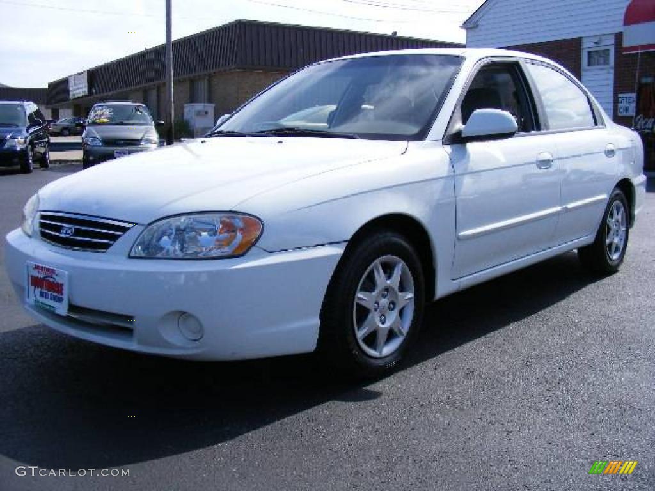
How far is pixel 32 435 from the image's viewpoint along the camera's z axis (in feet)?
9.18

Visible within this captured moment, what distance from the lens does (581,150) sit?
190 inches

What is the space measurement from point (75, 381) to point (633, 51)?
50.4 ft

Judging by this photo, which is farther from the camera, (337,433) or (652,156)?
(652,156)

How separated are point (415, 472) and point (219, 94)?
102 ft

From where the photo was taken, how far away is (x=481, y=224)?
3893 millimetres

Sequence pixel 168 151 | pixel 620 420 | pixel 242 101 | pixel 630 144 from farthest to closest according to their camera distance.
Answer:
pixel 242 101 → pixel 630 144 → pixel 168 151 → pixel 620 420

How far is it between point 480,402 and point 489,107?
76.6 inches

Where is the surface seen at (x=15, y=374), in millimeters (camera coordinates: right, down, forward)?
(-1526, 630, 3441)

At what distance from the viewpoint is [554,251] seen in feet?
15.6

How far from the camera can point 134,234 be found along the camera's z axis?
288cm

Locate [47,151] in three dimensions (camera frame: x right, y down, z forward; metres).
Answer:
(-7.40, -2.50, 18.64)

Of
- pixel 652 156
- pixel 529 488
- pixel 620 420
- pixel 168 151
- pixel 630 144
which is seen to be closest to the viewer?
pixel 529 488

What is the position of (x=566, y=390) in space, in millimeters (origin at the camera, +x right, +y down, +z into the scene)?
(1122, 680, 3309)

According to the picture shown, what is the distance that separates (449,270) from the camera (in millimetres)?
3768

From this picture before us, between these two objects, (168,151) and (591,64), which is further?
(591,64)

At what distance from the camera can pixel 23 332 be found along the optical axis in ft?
13.5

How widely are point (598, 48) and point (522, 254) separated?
619 inches

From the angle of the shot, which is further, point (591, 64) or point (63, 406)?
point (591, 64)

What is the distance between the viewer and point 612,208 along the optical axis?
543cm

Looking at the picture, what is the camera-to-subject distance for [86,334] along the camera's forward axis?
3021 millimetres

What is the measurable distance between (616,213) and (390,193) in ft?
9.62

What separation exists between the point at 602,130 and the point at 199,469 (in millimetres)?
4055
